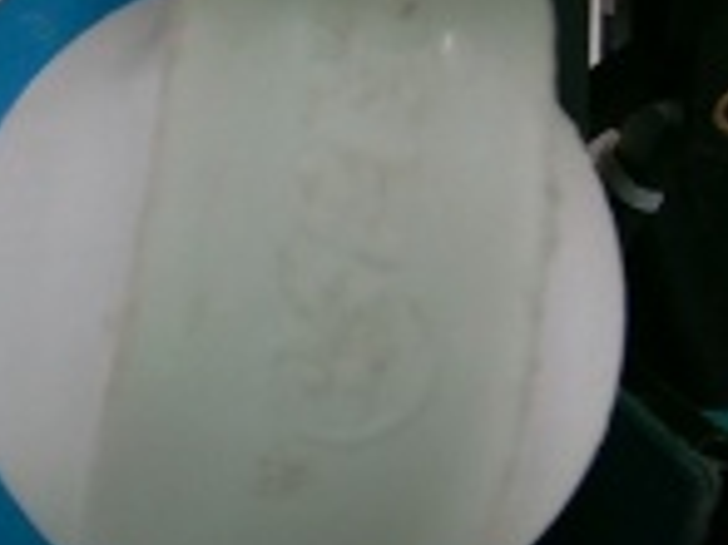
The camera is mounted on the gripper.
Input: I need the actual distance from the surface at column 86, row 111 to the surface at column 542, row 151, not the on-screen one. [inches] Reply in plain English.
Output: Roughly 1 inch in a straight line.
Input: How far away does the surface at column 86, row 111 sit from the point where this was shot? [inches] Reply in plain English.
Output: It's roughly 3 inches from the lens.
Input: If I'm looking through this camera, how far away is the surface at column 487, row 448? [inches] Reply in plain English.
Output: Around 3 inches.
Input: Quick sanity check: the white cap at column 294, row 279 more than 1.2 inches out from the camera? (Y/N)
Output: Y
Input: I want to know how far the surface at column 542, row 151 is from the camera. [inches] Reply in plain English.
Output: Approximately 3 inches.
